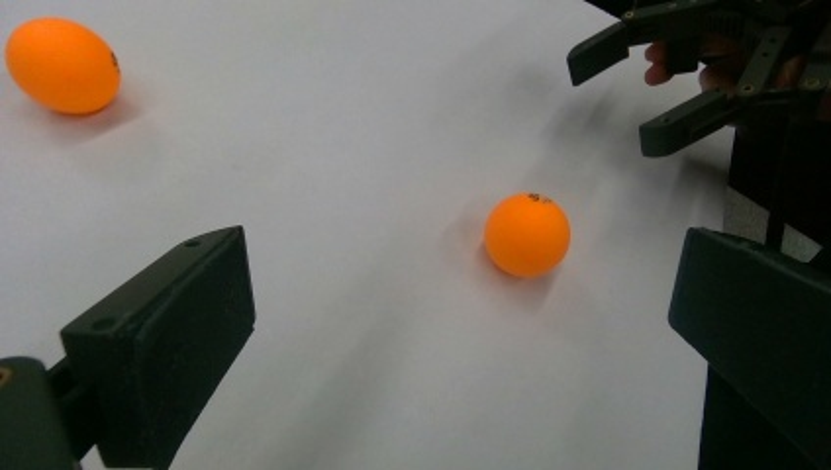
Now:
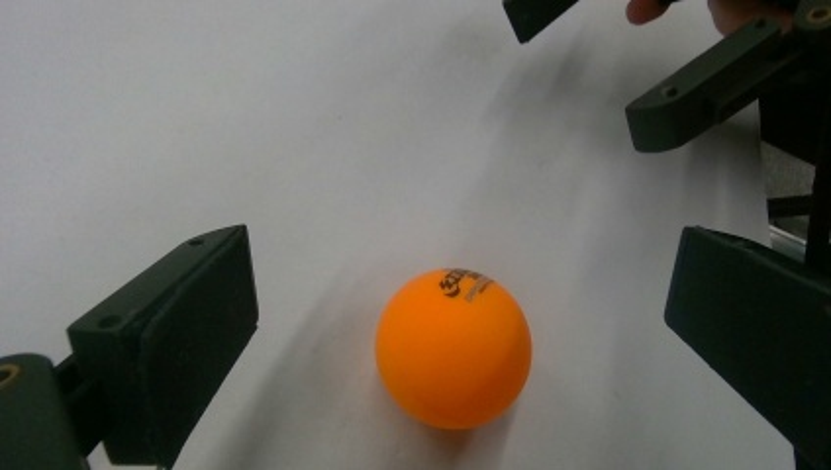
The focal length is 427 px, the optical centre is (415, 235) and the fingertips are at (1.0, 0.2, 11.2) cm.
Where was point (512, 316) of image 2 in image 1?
[562, 219]
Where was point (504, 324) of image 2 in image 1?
[558, 220]
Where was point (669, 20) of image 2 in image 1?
[672, 86]
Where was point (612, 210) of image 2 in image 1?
[618, 204]
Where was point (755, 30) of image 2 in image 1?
[714, 92]
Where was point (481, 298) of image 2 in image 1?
[548, 204]
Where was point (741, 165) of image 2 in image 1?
[711, 194]
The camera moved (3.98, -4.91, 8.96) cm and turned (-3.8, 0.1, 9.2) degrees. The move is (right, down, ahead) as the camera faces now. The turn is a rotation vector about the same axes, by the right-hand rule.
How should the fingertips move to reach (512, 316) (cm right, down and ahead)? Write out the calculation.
Match in image 1: (562, 219)
Lens distortion: small
Corrected for the turn = (562, 219) rotated by (3.8, -0.1, -9.2) degrees = (555, 167)
Shift in y = 167 - 316 = -149 px
Pixels from centre = 167 - 235 = -68 px
Depth = (focal length * move down - pixels from centre * move ahead) / shift = (427 * (-4.91) - (-68) * 8.96) / (-149) = (-2096.57 - (-609.28)) / (-149) = -1487.29 / (-149) = 10.0 cm
Right of the camera = (x - centre x) * depth / focal length = (512 - 415) * 10.0 / 427 = 2.3 cm
Down from the camera = (y - centre y) * depth / focal length = (316 - 235) * 10.0 / 427 = 1.9 cm
From the fingertips = (right, down, depth) - fingertips = (2.3, 1.9, 10.0) - (1.0, 0.2, 11.2) = (1.3, 1.7, -1.2) cm
Between the fingers? maybe
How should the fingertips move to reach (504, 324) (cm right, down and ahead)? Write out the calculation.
Match in image 1: (558, 220)
Lens distortion: small
Corrected for the turn = (558, 220) rotated by (3.8, -0.1, -9.2) degrees = (552, 169)
Shift in y = 169 - 324 = -155 px
Pixels from centre = 169 - 235 = -66 px
Depth = (focal length * move down - pixels from centre * move ahead) / shift = (427 * (-4.91) - (-66) * 8.96) / (-155) = (-2096.57 - (-591.36)) / (-155) = -1505.21 / (-155) = 9.7 cm
Right of the camera = (x - centre x) * depth / focal length = (504 - 415) * 9.7 / 427 = 2.0 cm
Down from the camera = (y - centre y) * depth / focal length = (324 - 235) * 9.7 / 427 = 2.0 cm
From the fingertips = (right, down, depth) - fingertips = (2.0, 2.0, 9.7) - (1.0, 0.2, 11.2) = (1.0, 1.8, -1.5) cm
Between the fingers? maybe
